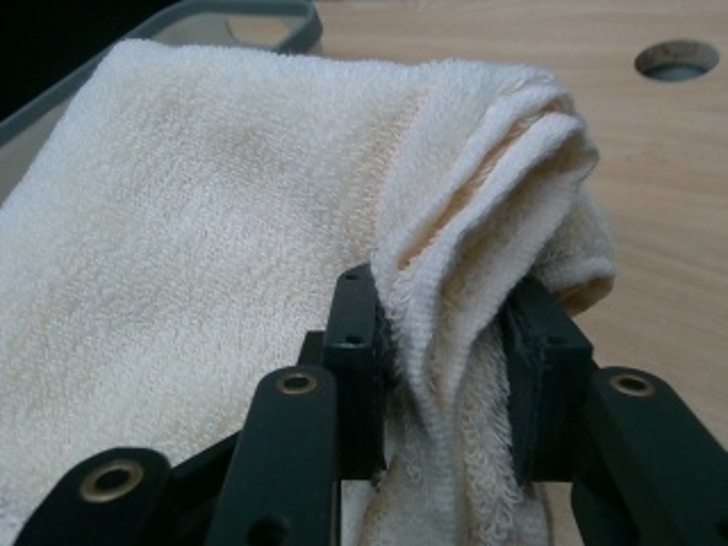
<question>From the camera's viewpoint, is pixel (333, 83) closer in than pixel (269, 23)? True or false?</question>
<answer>true</answer>
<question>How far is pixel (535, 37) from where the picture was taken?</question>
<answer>roughly 0.385 m</answer>
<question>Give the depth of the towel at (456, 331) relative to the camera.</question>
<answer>roughly 0.082 m</answer>
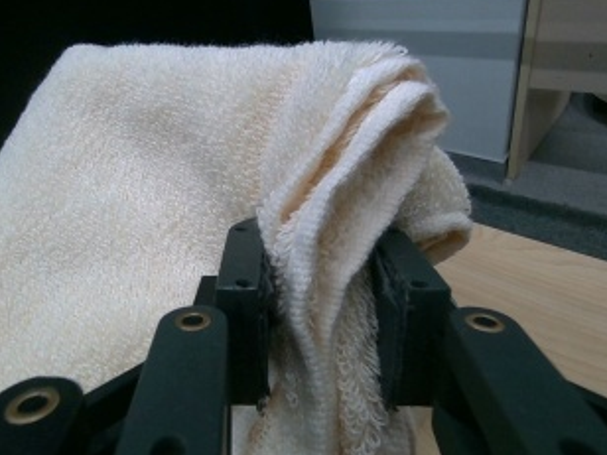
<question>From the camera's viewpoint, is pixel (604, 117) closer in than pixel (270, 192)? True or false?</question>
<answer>false</answer>
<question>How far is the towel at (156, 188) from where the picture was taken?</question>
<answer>roughly 0.111 m</answer>
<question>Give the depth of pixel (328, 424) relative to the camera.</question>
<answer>roughly 0.084 m</answer>
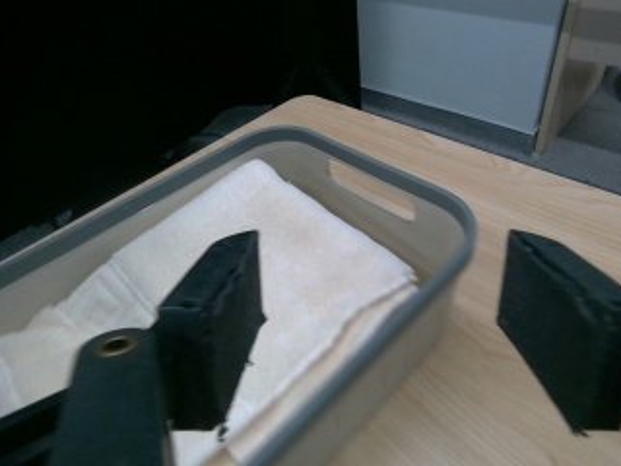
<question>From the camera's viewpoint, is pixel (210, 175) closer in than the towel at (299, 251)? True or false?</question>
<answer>false</answer>
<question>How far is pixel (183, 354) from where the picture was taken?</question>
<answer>roughly 0.070 m</answer>
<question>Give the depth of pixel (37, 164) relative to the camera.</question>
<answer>roughly 0.910 m</answer>
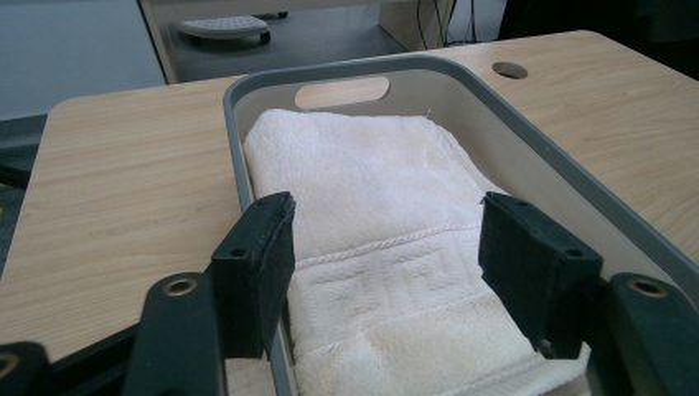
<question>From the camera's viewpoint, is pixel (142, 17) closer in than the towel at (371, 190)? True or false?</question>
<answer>false</answer>
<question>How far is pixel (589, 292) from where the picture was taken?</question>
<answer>roughly 0.069 m</answer>
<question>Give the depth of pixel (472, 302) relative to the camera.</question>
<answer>roughly 0.177 m</answer>
